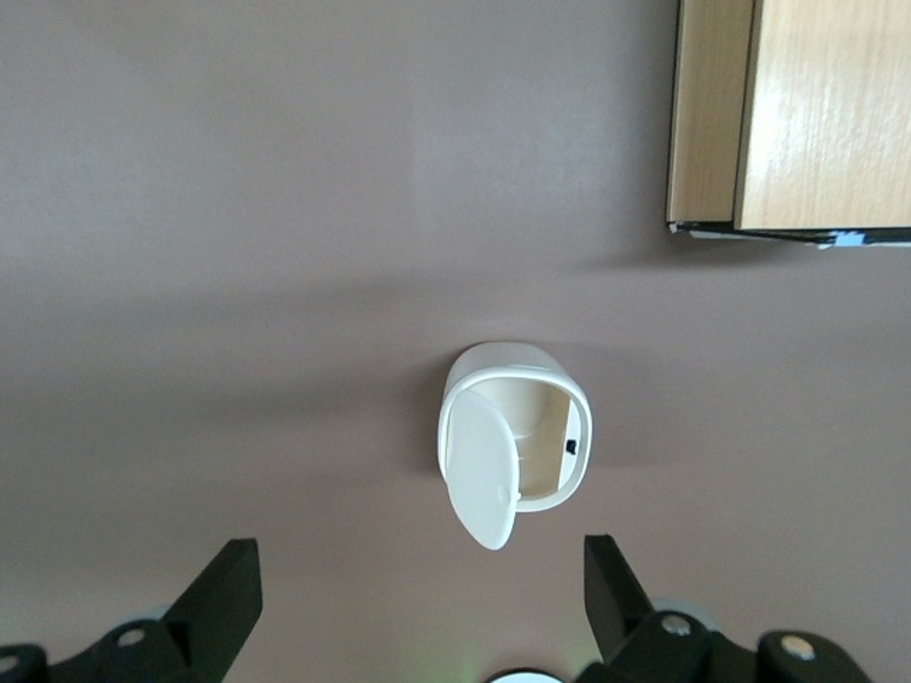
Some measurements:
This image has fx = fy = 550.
- lateral correction for the lid seen at x=481, y=478: Right
- end effector to the lid seen at x=481, y=478 axial: 274 millimeters
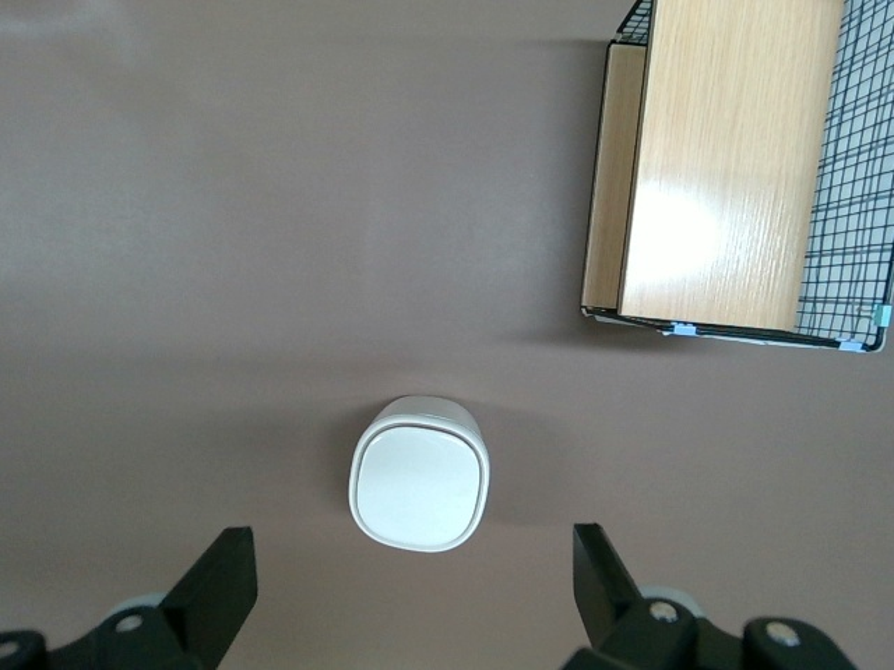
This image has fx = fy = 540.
- lateral correction for the crate seen at x=732, y=168: Right
- end effector to the trash can seen at x=419, y=473 axial: 346 millimeters
